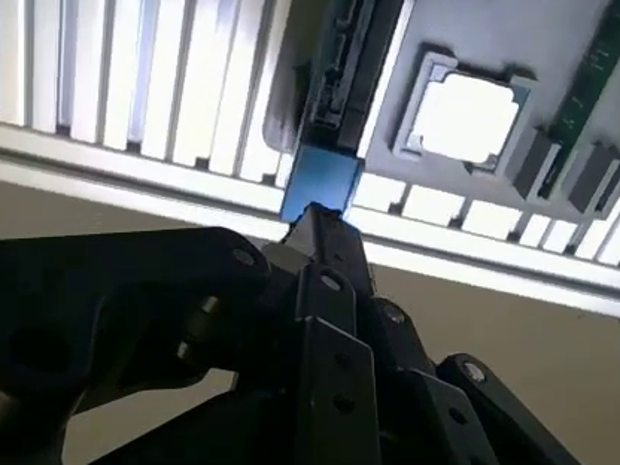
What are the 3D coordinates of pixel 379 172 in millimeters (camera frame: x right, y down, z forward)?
(40, -35, 344)

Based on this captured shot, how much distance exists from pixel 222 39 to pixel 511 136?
0.164 metres

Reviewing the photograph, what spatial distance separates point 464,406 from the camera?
0.299 feet

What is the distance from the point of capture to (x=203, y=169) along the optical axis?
13.82 inches

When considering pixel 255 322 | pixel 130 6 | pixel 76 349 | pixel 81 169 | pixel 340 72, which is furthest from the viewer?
pixel 81 169

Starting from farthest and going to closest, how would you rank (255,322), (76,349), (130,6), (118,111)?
(118,111)
(130,6)
(255,322)
(76,349)

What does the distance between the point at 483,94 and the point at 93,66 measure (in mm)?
208

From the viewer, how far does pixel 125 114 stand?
333 millimetres

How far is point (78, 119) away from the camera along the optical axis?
1.097 ft

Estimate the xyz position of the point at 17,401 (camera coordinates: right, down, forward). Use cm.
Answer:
(-3.1, 1.8, 6.1)

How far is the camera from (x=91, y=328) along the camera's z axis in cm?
7.5

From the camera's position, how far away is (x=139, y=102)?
1.089 ft

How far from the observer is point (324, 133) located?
180mm

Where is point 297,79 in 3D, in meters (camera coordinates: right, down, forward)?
(-0.007, -0.081, 0.320)

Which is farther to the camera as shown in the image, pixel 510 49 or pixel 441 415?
pixel 510 49

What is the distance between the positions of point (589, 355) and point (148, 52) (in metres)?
1.459

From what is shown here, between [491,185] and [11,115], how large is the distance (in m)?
0.277

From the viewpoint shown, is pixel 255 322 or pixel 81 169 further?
pixel 81 169

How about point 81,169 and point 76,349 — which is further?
point 81,169

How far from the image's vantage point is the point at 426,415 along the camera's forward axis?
8.6 centimetres

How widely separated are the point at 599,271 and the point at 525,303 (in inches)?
42.66

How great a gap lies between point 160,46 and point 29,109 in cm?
8.5

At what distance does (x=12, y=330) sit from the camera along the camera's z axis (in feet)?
0.225
